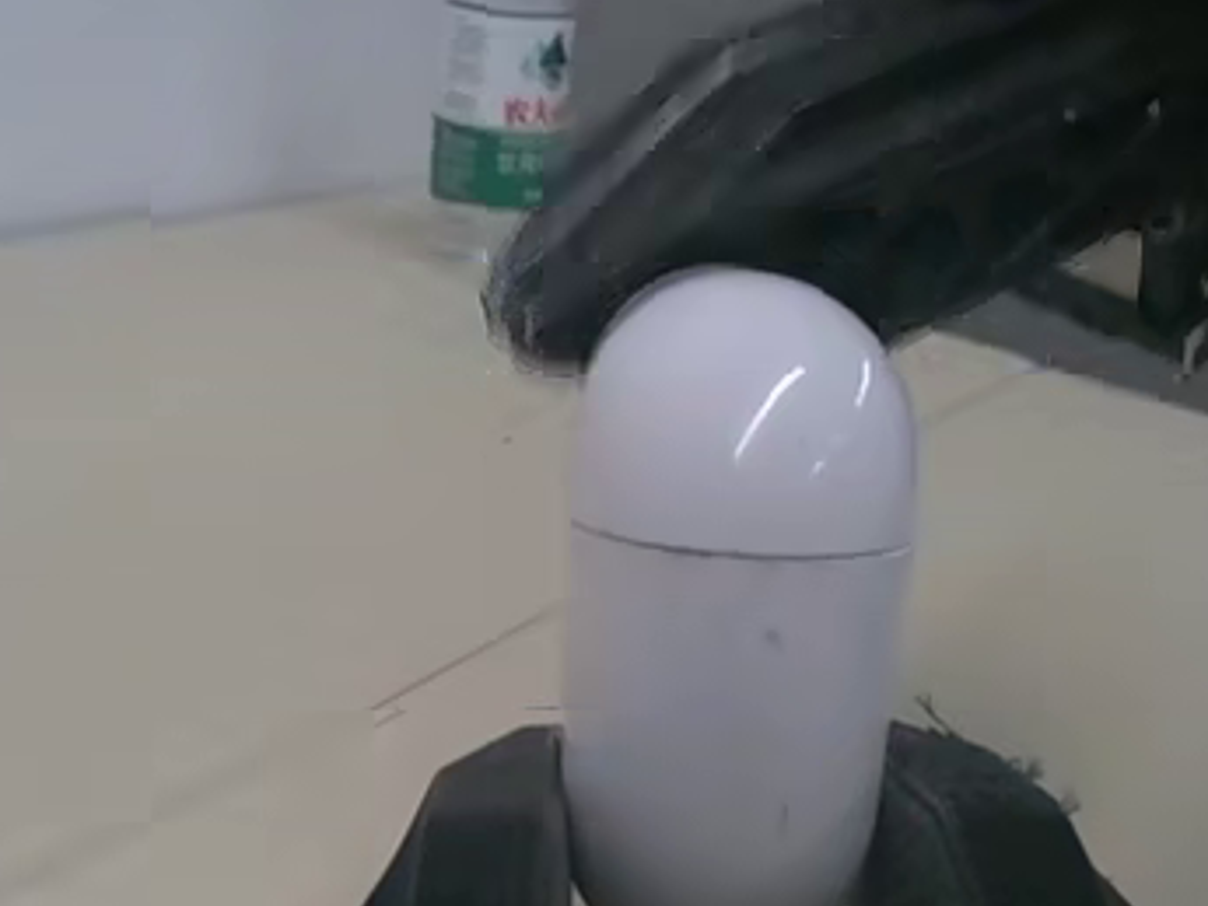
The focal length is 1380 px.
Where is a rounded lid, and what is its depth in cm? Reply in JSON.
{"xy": [744, 407], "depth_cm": 7.9}
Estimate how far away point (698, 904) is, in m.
0.082
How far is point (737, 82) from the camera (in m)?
0.104
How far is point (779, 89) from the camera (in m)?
0.103
